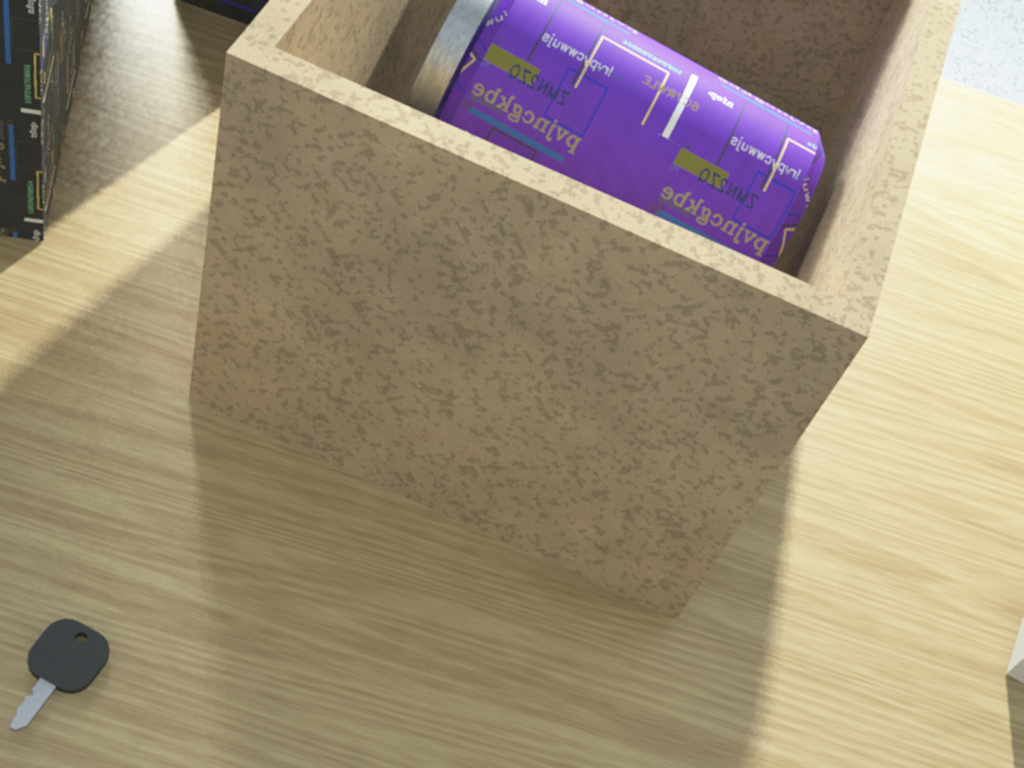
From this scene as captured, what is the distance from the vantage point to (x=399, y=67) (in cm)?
61.0

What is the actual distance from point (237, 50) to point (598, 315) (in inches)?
5.16

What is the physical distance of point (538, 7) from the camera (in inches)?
20.68

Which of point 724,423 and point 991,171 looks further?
point 991,171

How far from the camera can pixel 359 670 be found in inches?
19.86

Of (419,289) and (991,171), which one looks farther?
(991,171)

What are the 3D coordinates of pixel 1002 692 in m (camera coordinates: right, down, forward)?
(0.187, 0.117, 0.562)

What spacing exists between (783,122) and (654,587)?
17.6cm

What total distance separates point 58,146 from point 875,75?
33.2 cm

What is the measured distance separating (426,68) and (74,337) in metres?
0.17

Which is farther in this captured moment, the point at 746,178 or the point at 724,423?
the point at 746,178

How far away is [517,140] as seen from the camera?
20.69 inches

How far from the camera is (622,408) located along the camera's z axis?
18.63 inches

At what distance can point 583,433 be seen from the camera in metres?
0.49

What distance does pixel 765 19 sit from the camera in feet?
2.27

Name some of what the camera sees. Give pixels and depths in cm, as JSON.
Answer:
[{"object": "jar", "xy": [621, 118], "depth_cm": 52.0}]

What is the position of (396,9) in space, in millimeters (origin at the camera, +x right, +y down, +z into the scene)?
(-44, -142, 559)

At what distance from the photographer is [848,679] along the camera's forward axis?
54.9 centimetres
